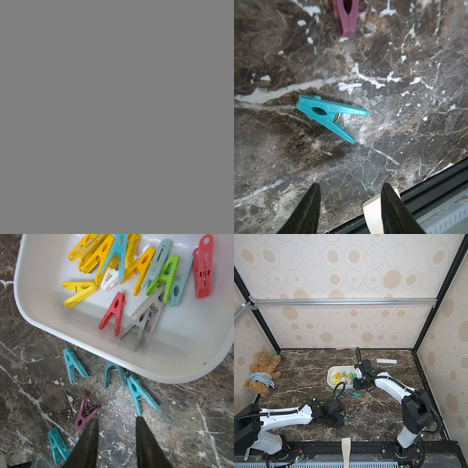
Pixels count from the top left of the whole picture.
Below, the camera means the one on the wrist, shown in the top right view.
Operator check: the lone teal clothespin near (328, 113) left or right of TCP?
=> Left
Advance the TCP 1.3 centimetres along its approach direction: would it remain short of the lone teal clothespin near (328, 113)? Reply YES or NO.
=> YES
